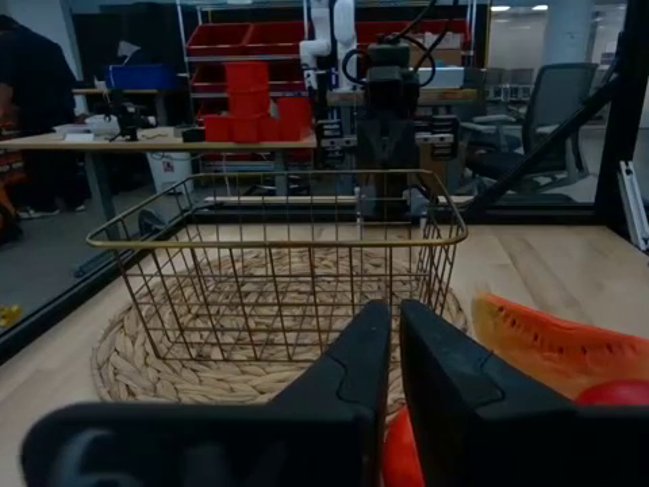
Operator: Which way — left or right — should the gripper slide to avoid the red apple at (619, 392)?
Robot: left
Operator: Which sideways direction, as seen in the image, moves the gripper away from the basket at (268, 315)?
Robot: right
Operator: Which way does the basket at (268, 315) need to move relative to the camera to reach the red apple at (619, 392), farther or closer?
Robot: closer
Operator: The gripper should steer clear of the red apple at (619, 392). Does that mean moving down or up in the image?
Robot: up
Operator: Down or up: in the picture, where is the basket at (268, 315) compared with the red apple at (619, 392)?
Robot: up
